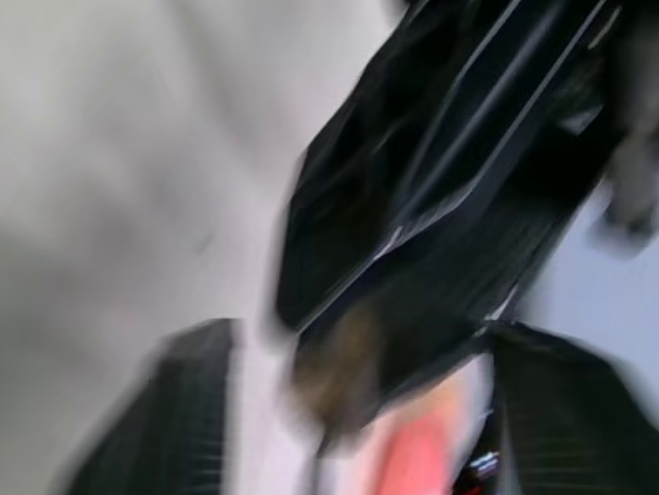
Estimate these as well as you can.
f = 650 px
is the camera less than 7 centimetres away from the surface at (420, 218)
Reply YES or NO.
NO
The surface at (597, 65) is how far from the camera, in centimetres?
around 10.6 centimetres
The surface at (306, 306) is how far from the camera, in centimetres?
around 8.7 centimetres
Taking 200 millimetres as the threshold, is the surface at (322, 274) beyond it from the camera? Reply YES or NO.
NO
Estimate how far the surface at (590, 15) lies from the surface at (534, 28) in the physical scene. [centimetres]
around 1.2 centimetres
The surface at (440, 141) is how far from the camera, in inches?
around 3.4 inches
